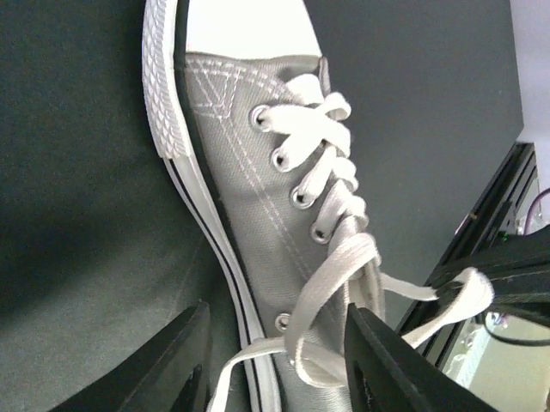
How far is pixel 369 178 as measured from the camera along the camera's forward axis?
0.247 meters

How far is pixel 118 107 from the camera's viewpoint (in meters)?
0.129

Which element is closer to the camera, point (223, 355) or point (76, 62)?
point (76, 62)

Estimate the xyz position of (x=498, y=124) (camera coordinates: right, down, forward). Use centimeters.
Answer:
(31.3, -12.0, 46.9)

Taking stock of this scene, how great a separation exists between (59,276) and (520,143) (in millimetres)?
723

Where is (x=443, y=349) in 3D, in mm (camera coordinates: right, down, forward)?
(172, 145, 344)

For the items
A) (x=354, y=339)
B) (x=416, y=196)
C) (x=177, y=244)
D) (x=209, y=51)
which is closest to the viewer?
(x=354, y=339)

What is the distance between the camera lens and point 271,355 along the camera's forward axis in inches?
5.74

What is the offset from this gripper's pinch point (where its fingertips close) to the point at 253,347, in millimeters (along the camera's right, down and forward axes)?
(-9, 20, 33)

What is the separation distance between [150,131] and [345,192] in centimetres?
8.2

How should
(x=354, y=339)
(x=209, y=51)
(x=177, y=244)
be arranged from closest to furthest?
1. (x=354, y=339)
2. (x=209, y=51)
3. (x=177, y=244)

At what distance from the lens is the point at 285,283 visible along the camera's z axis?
0.128 meters

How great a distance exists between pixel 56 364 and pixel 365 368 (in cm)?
10.6

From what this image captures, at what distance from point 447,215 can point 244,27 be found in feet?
1.002

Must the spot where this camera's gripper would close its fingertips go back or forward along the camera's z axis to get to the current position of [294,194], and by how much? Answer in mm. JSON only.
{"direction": "forward", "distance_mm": 29}

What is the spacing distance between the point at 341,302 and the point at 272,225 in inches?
1.43

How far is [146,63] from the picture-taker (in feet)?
0.390

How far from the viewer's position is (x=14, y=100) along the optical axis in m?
0.108

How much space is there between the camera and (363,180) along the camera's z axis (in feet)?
0.794

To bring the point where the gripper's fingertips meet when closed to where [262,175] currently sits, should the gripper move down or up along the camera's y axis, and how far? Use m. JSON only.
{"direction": "up", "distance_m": 0.045}

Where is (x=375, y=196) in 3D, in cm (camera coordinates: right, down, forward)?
(7.5, -0.9, 25.4)

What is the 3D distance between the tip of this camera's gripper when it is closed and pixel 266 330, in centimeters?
4.3

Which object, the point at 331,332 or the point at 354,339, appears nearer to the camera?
the point at 354,339

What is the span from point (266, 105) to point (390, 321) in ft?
0.740

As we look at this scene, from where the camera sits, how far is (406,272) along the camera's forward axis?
0.945ft

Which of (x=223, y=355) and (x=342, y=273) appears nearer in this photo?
(x=342, y=273)

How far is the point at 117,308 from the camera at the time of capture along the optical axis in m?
0.129
